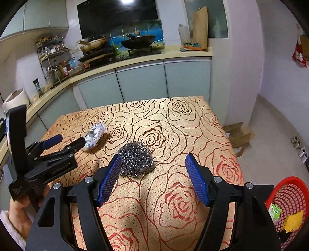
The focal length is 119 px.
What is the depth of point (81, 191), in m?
0.062
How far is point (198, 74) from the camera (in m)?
0.836
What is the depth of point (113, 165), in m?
0.100
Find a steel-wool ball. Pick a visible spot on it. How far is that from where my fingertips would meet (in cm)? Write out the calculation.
Where the fingertips would meet: pixel (154, 159), depth ≈ 12.9 cm
Steel-wool ball: pixel (135, 161), depth ≈ 18.0 cm
Ahead = object depth - fingertip depth = 18.0 - 12.9 = 5.1 cm
Right of the fingertips ≈ -2.8 cm
Down from the fingertips ≈ 1.8 cm
Distance = sqrt(ahead^2 + right^2 + down^2) = sqrt(5.1^2 + (-2.8)^2 + 1.8^2) = 6.1 cm
